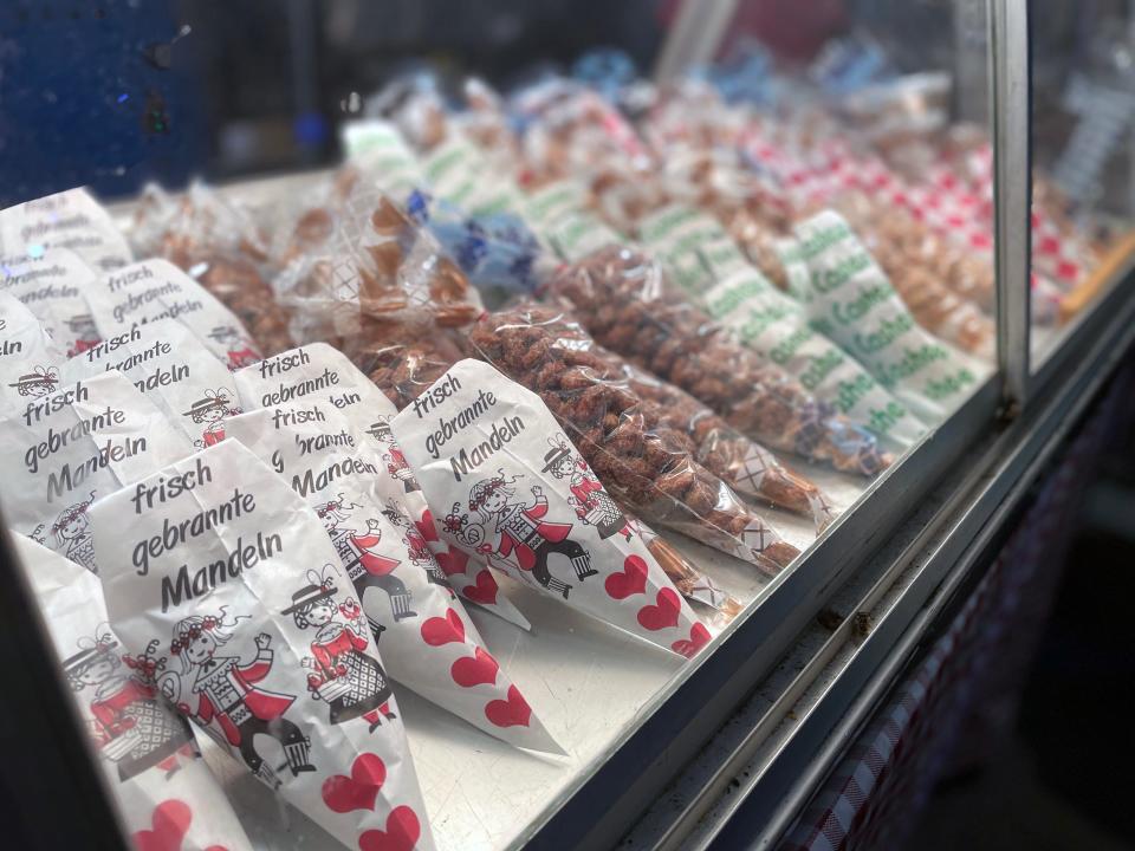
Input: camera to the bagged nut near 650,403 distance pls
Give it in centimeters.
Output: Maybe 62.7 centimeters.
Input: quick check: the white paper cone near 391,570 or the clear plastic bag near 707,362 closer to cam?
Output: It looks like the white paper cone is nearer.
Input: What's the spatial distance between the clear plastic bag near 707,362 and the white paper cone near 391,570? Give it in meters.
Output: Somewhere around 0.258 meters.
